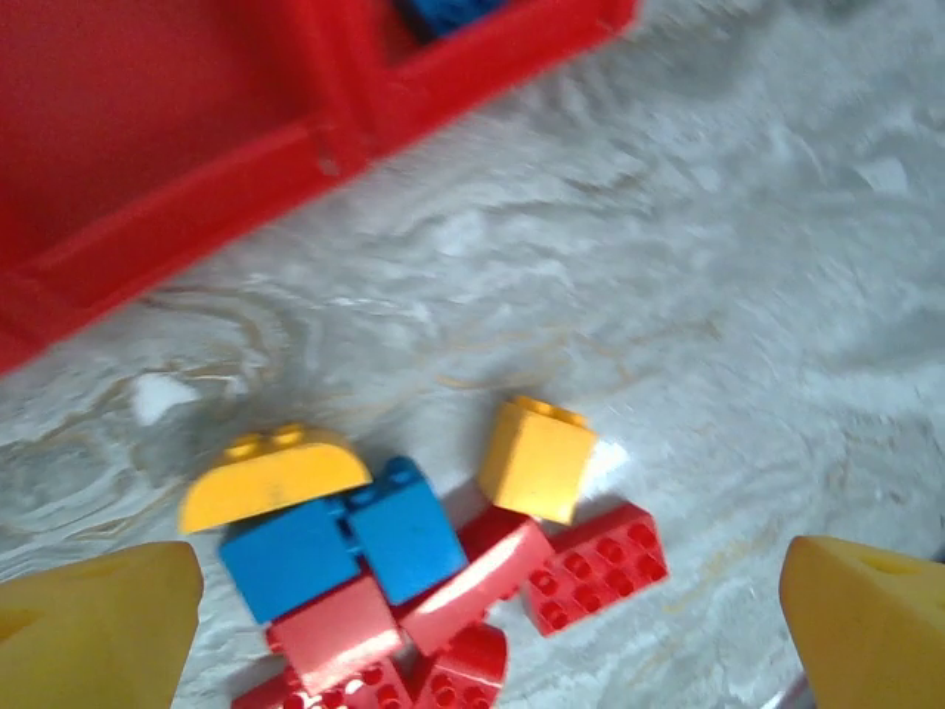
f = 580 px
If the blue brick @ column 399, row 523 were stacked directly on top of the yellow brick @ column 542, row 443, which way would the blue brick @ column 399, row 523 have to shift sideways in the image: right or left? Right.
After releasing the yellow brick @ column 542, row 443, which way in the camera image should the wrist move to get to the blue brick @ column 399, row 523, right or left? Left.
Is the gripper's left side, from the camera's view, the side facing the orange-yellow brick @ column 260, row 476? Yes.
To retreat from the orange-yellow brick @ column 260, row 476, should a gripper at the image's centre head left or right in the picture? Right.
